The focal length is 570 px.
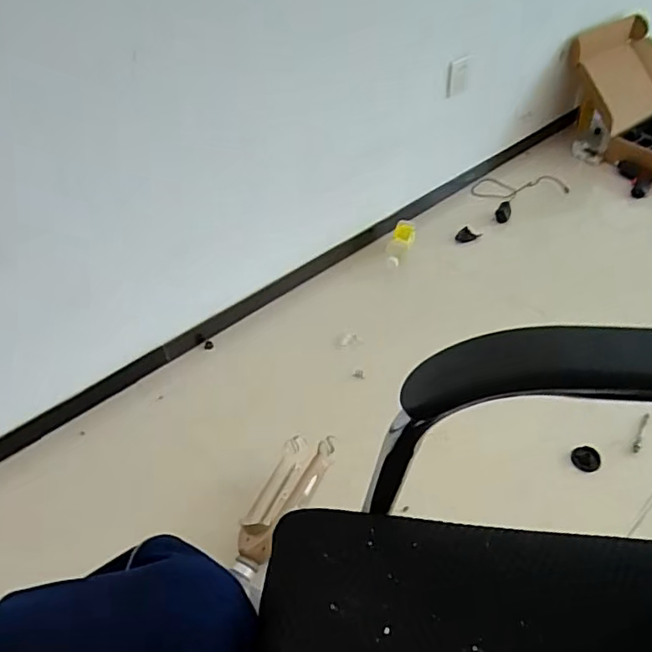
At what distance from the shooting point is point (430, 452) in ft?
3.695

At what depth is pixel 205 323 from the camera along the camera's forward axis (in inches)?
51.01

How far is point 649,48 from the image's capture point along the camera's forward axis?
1.892m

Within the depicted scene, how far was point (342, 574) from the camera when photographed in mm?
442

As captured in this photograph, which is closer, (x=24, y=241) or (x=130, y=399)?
(x=24, y=241)

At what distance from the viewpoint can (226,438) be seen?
113.0cm

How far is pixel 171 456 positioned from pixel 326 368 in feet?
1.221

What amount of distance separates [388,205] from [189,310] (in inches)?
25.32

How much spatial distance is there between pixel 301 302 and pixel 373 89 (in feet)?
1.612

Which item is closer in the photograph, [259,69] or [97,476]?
[259,69]

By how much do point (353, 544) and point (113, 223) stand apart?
615 mm

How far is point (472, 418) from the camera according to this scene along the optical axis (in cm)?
110.3

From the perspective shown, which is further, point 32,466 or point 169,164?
point 32,466

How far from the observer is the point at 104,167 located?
2.480 feet

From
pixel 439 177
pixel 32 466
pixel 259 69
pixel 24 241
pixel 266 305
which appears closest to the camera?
pixel 259 69

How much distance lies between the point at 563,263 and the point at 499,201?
281mm

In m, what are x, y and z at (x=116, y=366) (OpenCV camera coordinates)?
(-0.408, 0.083, 1.152)

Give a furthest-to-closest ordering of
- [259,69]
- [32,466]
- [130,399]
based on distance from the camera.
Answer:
1. [130,399]
2. [32,466]
3. [259,69]

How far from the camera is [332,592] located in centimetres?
43.2

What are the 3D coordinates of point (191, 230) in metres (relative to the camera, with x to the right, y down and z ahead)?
(-0.231, -0.161, 1.039)

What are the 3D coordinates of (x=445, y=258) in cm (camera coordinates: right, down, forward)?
(32.0, -17.7, 152.0)

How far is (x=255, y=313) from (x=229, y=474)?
0.414m

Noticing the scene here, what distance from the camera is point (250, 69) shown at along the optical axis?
2.413ft
